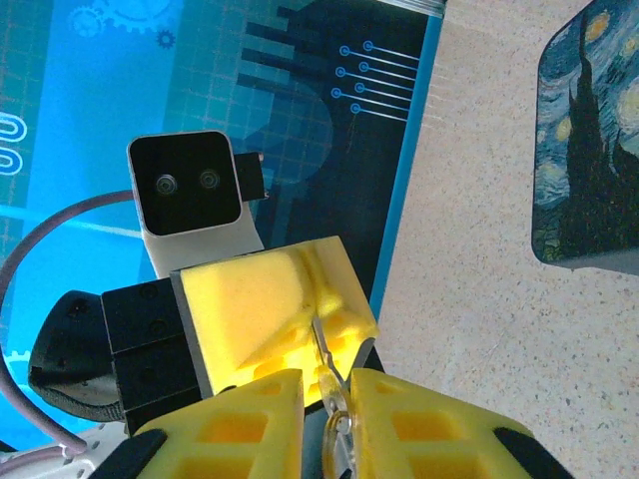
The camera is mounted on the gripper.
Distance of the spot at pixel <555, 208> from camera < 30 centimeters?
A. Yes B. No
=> A. Yes
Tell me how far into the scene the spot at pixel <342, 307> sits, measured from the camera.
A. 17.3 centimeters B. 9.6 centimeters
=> B. 9.6 centimeters
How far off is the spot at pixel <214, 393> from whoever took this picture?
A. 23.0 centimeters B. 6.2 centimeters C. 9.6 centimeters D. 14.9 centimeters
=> C. 9.6 centimeters
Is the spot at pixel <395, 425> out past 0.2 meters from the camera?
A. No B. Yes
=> A. No
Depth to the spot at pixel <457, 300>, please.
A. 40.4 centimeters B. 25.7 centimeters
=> A. 40.4 centimeters
